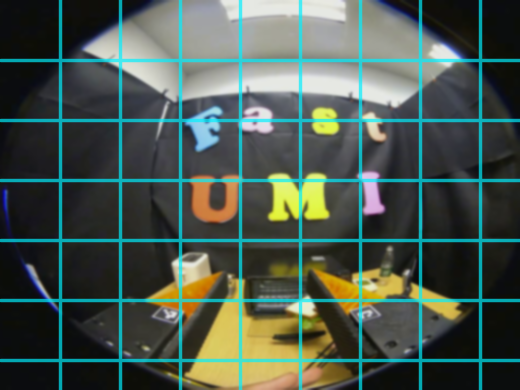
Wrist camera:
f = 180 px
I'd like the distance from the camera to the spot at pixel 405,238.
0.737 meters
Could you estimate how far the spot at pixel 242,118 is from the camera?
1.041 meters
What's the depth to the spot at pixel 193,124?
1.031 meters
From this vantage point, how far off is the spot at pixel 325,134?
0.999 meters
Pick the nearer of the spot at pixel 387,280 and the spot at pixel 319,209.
The spot at pixel 387,280
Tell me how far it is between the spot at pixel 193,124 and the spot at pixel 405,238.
1.595 meters
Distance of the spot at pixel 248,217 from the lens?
0.918 meters
